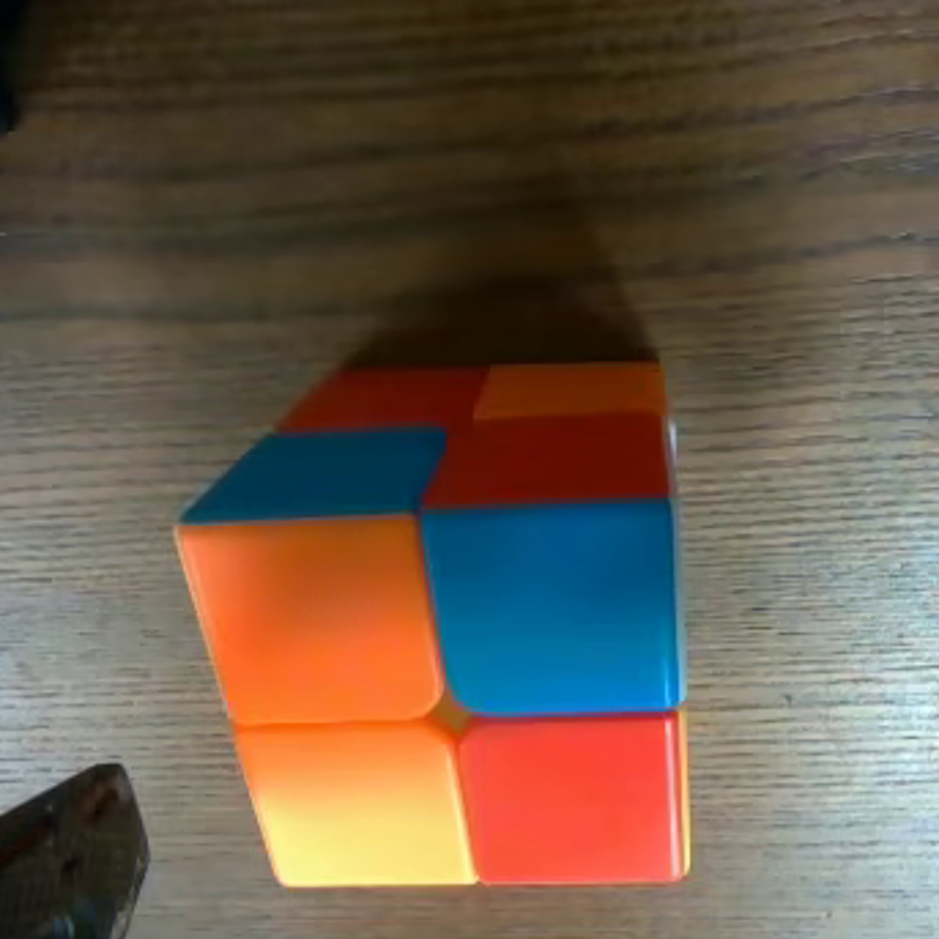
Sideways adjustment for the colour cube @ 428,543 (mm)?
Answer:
left 14mm
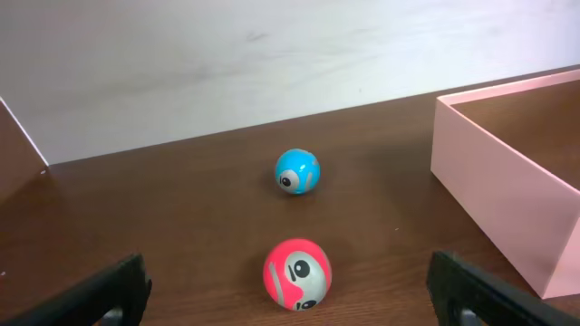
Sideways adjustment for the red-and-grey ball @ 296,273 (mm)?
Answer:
right 5mm
